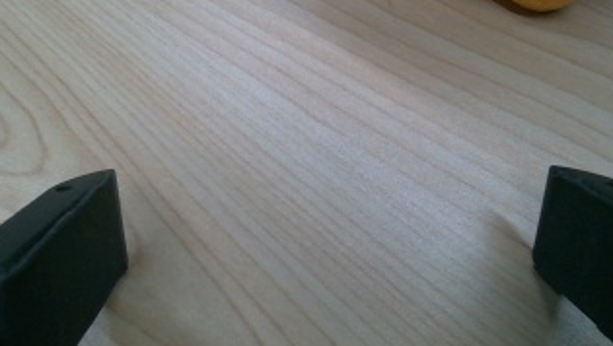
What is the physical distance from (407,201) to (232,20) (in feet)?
0.245

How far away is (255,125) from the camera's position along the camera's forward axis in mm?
111

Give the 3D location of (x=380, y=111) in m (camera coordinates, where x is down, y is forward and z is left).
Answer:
(-0.017, 0.114, -0.020)

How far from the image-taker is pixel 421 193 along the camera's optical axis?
105 millimetres

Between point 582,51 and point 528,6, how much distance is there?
0.021 meters

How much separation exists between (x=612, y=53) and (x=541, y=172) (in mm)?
49

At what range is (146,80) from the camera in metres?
0.116

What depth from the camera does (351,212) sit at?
10.2 centimetres

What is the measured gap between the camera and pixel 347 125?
112 millimetres

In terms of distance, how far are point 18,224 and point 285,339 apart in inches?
2.16

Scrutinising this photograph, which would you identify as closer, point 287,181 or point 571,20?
point 287,181

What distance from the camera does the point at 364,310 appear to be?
0.093 m

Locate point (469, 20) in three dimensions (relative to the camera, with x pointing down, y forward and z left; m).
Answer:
(-0.047, 0.129, -0.050)

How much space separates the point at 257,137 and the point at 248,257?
31mm

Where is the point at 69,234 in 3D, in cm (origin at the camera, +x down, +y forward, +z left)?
(0.9, 6.4, 3.6)

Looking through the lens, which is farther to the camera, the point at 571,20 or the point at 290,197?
the point at 571,20

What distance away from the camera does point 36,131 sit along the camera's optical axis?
0.108m

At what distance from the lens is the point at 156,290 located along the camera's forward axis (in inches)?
3.66

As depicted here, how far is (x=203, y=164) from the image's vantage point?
4.17 inches

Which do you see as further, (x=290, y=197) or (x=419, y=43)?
(x=419, y=43)

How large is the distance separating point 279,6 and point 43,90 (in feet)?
0.237
